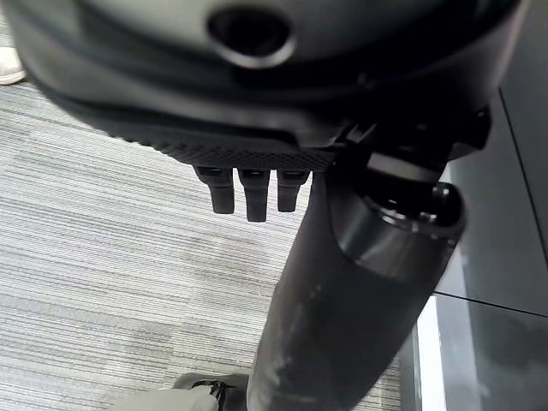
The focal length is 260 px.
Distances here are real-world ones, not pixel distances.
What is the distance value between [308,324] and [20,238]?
710 mm

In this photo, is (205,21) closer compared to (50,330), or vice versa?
(205,21)

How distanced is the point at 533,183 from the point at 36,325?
109.7 cm

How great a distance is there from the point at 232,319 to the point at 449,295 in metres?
0.42

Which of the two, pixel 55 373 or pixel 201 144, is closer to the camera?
pixel 201 144

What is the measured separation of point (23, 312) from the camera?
477 millimetres

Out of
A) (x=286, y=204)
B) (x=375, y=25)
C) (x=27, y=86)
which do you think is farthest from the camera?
(x=27, y=86)

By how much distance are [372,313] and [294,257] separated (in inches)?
1.00

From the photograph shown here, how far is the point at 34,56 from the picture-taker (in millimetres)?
49

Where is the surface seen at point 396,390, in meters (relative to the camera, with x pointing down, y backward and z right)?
(0.361, -0.537, 0.228)

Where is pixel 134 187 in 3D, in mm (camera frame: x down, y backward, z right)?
(-69, -610, -359)

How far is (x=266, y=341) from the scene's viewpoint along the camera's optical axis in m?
0.09

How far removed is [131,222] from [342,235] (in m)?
0.63

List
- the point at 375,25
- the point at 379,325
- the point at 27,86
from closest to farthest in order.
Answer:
1. the point at 375,25
2. the point at 379,325
3. the point at 27,86

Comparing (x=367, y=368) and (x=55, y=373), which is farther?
(x=55, y=373)

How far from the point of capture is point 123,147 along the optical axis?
643 mm

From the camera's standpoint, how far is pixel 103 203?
581mm

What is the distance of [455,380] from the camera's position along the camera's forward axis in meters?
0.41

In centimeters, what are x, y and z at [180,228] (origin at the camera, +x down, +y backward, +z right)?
(2.7, -59.4, -24.3)

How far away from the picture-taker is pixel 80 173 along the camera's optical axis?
596mm

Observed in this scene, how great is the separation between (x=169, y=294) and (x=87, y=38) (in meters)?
0.57

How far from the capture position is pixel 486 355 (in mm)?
431

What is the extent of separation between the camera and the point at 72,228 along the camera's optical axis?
54.9cm
